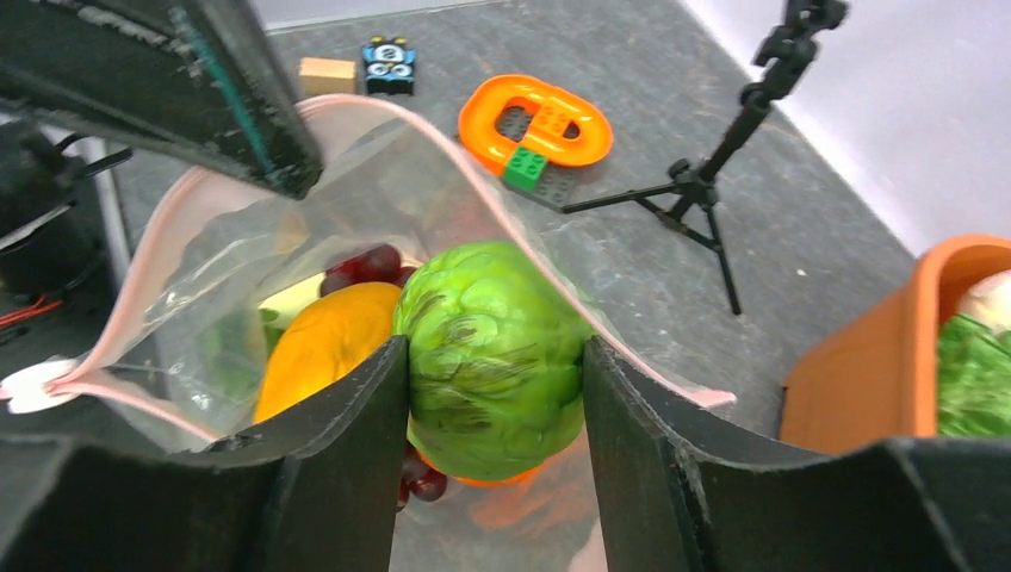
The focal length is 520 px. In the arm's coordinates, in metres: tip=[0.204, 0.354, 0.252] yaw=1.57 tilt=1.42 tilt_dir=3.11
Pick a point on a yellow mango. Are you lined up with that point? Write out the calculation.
Yellow mango: pixel (339, 330)
Going straight down, the gripper lands at: (497, 345)
Offset right in the picture ≈ -0.052 m
Offset up in the picture ≈ 0.023 m
Picture right, in the arm's axes = (cos(yaw), sin(yaw)) = (cos(1.57), sin(1.57)) = (0.001, 1.000)
Picture up, in the arm's axes = (-sin(yaw), cos(yaw)) = (-1.000, 0.001)
Move = offset right × picture right + offset up × picture up = -0.052 × (0.001, 1.000) + 0.023 × (-1.000, 0.001) = (-0.023, -0.052) m
Goal = tip + move = (0.204, 0.354) + (-0.023, -0.052) = (0.181, 0.302) m
Distance to move = √((-0.023)² + (-0.052)²) = 0.057 m
Lined up (within 0.02 m)? 0.057 ≥ 0.02, so no
